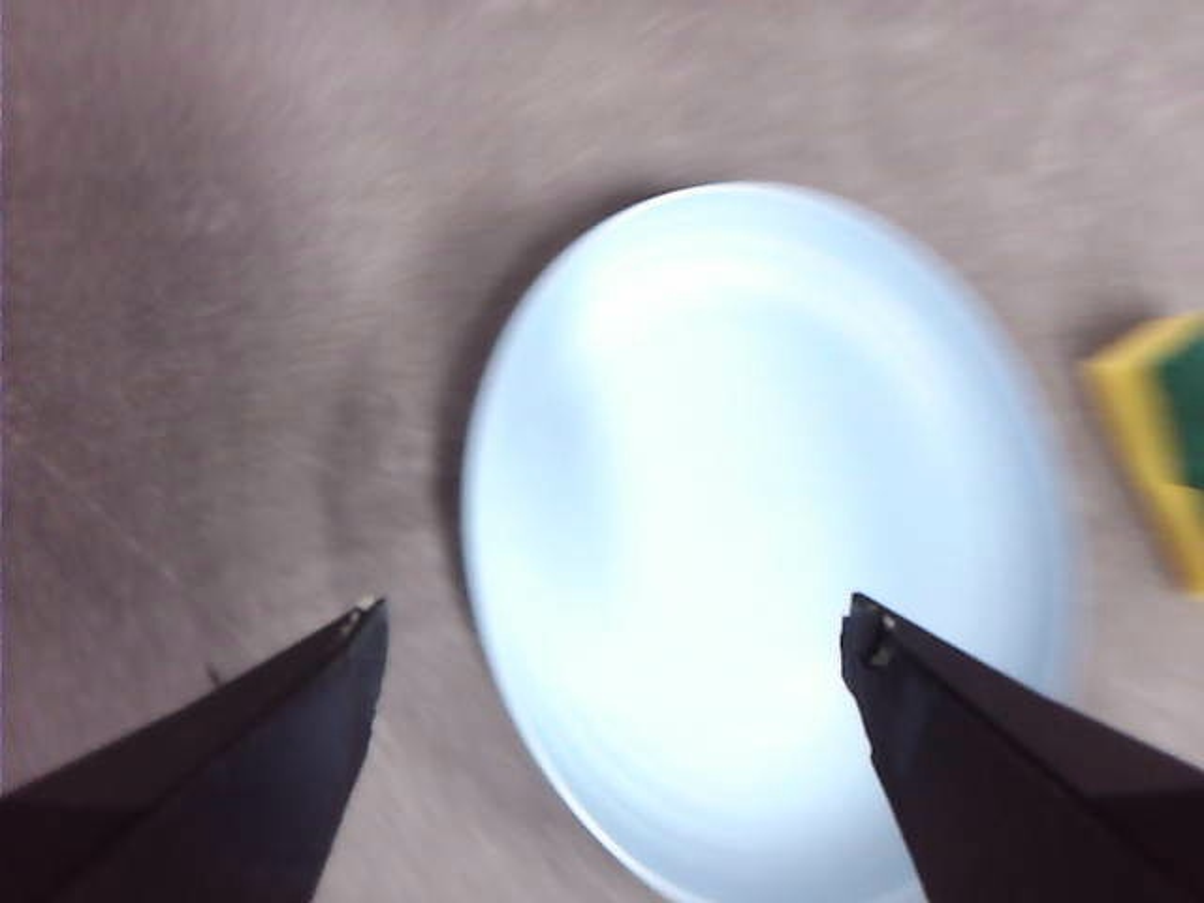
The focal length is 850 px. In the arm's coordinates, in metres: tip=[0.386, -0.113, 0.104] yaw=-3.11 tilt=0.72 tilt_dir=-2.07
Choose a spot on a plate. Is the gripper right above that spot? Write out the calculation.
Plate: at (749, 412)
Going straight down, the gripper lands at: (466, 642)
Gap right in the picture ~ 0.084 m
Gap up in the picture ~ 0.068 m
Picture right, in the arm's axes = (cos(yaw), sin(yaw)) = (cos(-3.11), sin(-3.11)) = (-1.000, -0.032)
Picture up, in the arm's axes = (-sin(yaw), cos(yaw)) = (0.032, -1.000)
Move = gap right * picture right + gap up * picture up = 0.084 * (-1.000, -0.032) + 0.068 * (0.032, -1.000) = (-0.082, -0.071) m
New position = tip + move = (0.386, -0.113) + (-0.082, -0.071) = (0.304, -0.184) m
Length of the move = sqrt((-0.082)**2 + (-0.071)**2) = 0.108 m
Lined up (within 0.02 m)? 0.108 >= 0.02, so no
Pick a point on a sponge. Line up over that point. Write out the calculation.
Sponge: at (1148, 377)
Going straight down, the gripper lands at: (466, 642)
Gap right in the picture ~ 0.258 m
Gap up in the picture ~ 0.100 m
Picture right, in the arm's axes = (cos(yaw), sin(yaw)) = (cos(-3.11), sin(-3.11)) = (-1.000, -0.032)
Picture up, in the arm's axes = (-sin(yaw), cos(yaw)) = (0.032, -1.000)
Move = gap right * picture right + gap up * picture up = 0.258 * (-1.000, -0.032) + 0.100 * (0.032, -1.000) = (-0.255, -0.108) m
New position = tip + move = (0.386, -0.113) + (-0.255, -0.108) = (0.131, -0.221) m
Length of the move = sqrt((-0.255)**2 + (-0.108)**2) = 0.277 m
Lined up to begin with (within 0.02 m)? 0.277 >= 0.02, so no
